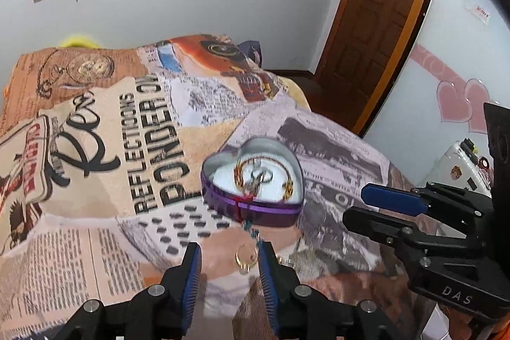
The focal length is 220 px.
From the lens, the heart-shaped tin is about 19cm away.
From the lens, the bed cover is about 25cm away.
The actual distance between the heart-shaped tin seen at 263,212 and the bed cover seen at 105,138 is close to 22cm.
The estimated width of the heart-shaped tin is 10cm.
